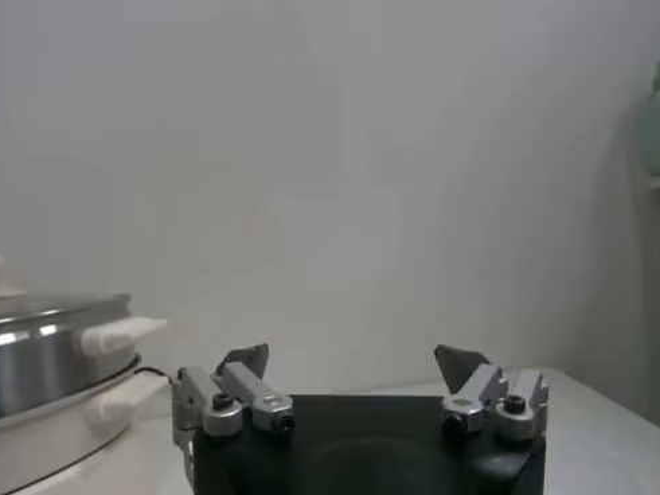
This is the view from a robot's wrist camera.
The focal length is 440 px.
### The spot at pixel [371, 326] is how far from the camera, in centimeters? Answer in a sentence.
Measured from the camera, the spot at pixel [371, 326] is 73 centimeters away.

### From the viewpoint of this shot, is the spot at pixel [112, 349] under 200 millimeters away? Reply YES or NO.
NO.

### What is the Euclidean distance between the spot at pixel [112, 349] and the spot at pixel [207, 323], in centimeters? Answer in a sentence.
The segment joining the spot at pixel [112, 349] and the spot at pixel [207, 323] has a length of 34 centimeters.

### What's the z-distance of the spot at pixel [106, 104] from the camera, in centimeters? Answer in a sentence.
The spot at pixel [106, 104] is at a depth of 73 centimeters.

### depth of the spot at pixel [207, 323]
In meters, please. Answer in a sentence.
In this image, the depth of the spot at pixel [207, 323] is roughly 0.73 meters.

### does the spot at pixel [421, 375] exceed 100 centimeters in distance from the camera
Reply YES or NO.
NO.

